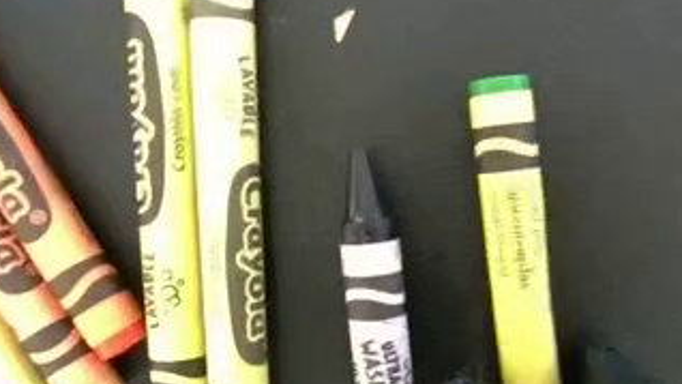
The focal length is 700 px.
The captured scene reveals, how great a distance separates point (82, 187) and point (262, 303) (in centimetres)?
3.3

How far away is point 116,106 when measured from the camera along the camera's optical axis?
0.111m

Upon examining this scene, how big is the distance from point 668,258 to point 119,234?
3.31 inches

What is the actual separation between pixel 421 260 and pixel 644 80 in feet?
0.138

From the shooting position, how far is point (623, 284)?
9.9 cm

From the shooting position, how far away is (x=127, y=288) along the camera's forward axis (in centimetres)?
11.3

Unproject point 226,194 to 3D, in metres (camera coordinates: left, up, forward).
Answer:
(0.016, -0.001, 0.101)

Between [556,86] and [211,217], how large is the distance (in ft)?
0.173

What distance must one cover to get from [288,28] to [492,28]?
0.030 metres

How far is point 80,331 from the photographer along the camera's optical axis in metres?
0.108

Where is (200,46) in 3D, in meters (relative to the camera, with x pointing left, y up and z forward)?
(0.018, 0.019, 0.100)

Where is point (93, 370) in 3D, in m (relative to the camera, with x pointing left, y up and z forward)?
(0.037, -0.027, 0.110)

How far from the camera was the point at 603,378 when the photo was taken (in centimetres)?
8.4

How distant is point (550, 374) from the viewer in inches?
3.71

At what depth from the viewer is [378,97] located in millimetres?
104

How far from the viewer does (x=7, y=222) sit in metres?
0.109

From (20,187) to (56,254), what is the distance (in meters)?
0.011

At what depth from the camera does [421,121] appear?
103mm
